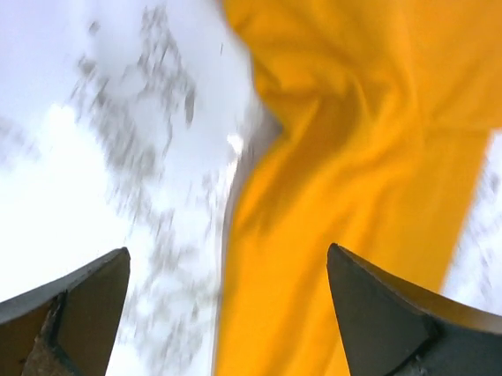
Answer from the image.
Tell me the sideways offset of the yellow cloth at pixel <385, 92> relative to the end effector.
Right: 8.9 cm.

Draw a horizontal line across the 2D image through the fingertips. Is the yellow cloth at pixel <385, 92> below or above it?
Above.

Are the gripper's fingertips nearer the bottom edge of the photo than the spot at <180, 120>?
Yes.

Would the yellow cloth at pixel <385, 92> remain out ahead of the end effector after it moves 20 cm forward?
No.

